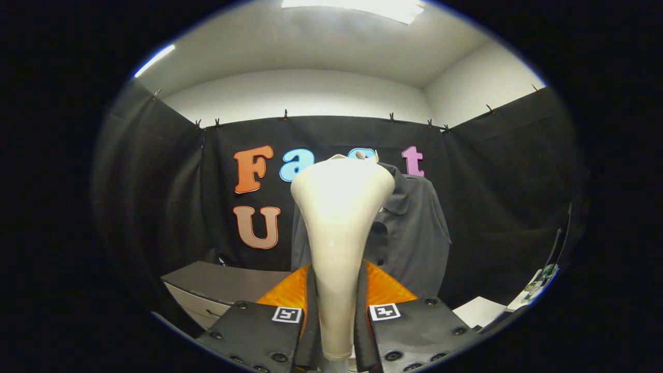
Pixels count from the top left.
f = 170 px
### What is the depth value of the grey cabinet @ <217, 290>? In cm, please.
Its depth is about 34.8 cm.

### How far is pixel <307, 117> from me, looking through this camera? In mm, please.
Maybe 1124 mm.

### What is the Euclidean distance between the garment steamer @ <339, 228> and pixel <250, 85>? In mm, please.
approx 2223 mm

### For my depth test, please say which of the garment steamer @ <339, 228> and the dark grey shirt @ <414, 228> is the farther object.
Looks like the dark grey shirt.

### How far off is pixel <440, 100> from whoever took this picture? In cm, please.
172.6 cm.

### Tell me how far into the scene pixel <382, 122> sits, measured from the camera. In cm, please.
Approximately 119.8 cm.

